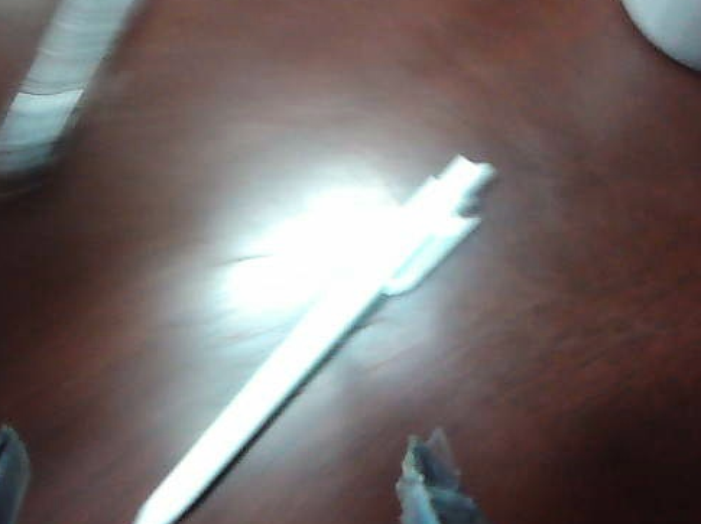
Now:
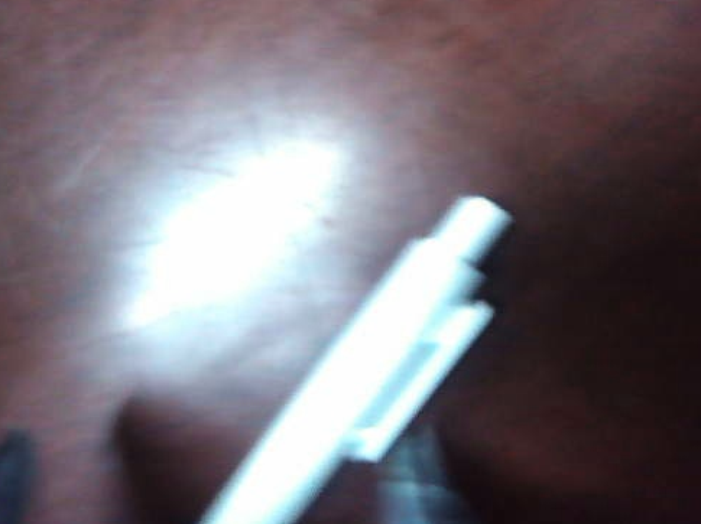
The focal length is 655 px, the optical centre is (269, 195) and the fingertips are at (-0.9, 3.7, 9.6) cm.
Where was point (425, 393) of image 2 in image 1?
[430, 263]
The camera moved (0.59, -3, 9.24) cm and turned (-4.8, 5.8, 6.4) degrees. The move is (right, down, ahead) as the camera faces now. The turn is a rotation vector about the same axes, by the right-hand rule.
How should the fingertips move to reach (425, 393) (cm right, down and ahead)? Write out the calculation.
Same point in image 1: (430, 263)
Lens distortion: small
Corrected for the turn = (430, 263) rotated by (4.8, -5.8, -6.4) degrees = (364, 193)
Disparity in y = 193 − 393 = -200 px
Pixels from centre = 193 − 195 = -2 px
Depth = (focal length × move down − pixels from centre × move ahead) ÷ disparity = (655 × (-3) − (-2) × 9.24) ÷ (-200) = (-1965 − (-18.48)) ÷ (-200) = -1946.52 ÷ (-200) = 9.7 cm
Right of the camera = (x − centre x) × depth ÷ focal length = (425 − 269) × 9.7 ÷ 655 = 2.3 cm
Down from the camera = (y − centre y) × depth ÷ focal length = (393 − 195) × 9.7 ÷ 655 = 2.9 cm
Offset = (right, down, depth) − fingertips = (2.3, 2.9, 9.7) − (-0.9, 3.7, 9.6) = (3.2, -0.8, 0.1) cm
Between the fingers? maybe
